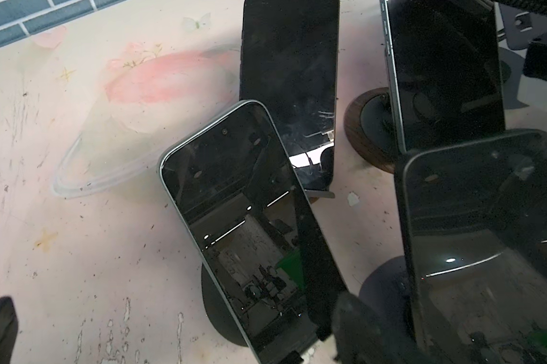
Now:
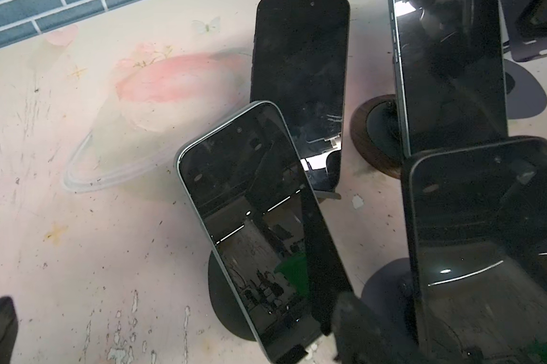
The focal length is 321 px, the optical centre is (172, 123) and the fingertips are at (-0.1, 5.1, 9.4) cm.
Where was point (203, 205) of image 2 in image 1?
[188, 211]
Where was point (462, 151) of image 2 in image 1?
[457, 147]
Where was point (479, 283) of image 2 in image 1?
[478, 271]
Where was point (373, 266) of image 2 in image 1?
[370, 264]
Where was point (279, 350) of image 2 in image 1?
[274, 357]
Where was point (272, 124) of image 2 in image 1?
[263, 122]
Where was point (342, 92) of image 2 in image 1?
[334, 87]
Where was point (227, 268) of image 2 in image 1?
[224, 269]
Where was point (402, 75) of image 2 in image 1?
[395, 67]
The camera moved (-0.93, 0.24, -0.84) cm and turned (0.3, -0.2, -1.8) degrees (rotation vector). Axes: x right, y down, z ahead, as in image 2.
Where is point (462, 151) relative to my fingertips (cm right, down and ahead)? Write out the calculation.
Same point in image 1: (457, 147)
Lens distortion: small
With the camera's turn undone = (457, 147) rotated by (-0.3, 0.2, 1.8) degrees = (458, 158)
Parallax in y = 158 − 151 = 7 px, too small to triangulate
Depth ≈ 15.9 cm
Right of the camera = (x − centre x) × depth / focal length = (462 − 172) × 15.9 / 321 = 14.4 cm
Down from the camera = (y − centre y) × depth / focal length = (151 − 123) × 15.9 / 321 = 1.4 cm
From the fingertips = (right, down, depth) − fingertips = (14.4, 1.4, 15.9) − (-0.1, 5.1, 9.4) = (14.5, -3.7, 6.5) cm
Between the fingers? no
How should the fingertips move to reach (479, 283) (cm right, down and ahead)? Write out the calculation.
Same point in image 1: (478, 271)
Lens distortion: small
With the camera's turn undone = (478, 271) rotated by (-0.3, 0.2, 1.8) degrees = (476, 283)
Parallax in x = 476 − 479 = -3 px, too small to triangulate
Depth ≈ 16.2 cm
Right of the camera ≈ 15.6 cm
Down from the camera ≈ 7.5 cm
From the fingertips = (right, down, depth) − fingertips = (15.6, 7.5, 16.2) − (-0.1, 5.1, 9.4) = (15.7, 2.4, 6.8) cm
Between the fingers? no
